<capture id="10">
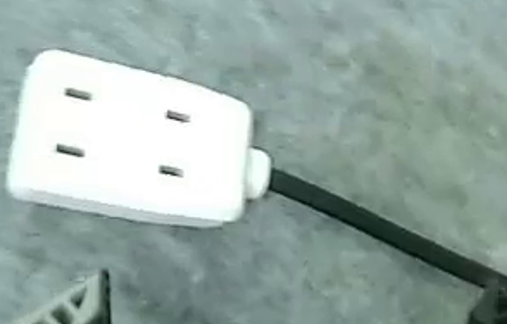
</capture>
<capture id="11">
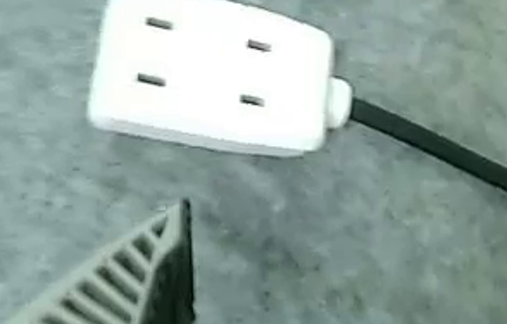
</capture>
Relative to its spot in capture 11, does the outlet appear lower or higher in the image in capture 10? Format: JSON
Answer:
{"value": "lower"}
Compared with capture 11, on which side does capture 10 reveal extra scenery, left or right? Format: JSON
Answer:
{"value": "right"}
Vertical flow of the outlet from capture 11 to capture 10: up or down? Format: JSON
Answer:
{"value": "down"}
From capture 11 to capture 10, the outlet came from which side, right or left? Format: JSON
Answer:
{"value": "right"}
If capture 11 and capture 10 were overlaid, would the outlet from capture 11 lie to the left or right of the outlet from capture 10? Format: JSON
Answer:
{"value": "right"}
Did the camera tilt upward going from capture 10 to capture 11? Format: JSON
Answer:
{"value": "no"}
